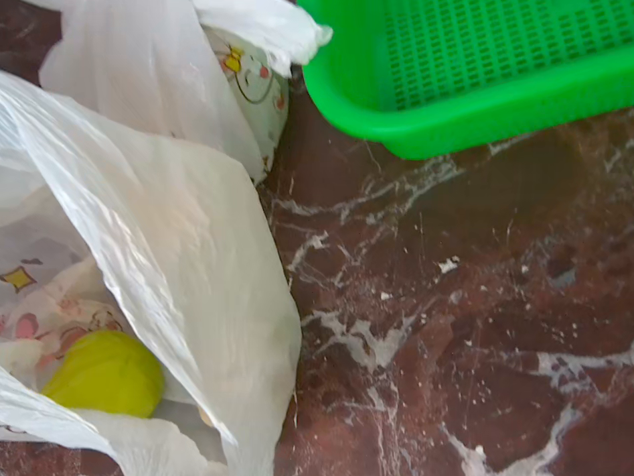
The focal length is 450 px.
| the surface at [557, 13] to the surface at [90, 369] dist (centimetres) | 42.6 |
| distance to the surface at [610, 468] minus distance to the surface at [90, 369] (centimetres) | -5.6 |
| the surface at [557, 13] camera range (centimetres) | 36.4 |
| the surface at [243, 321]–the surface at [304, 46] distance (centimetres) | 16.2 |
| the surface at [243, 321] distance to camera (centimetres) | 25.9 |
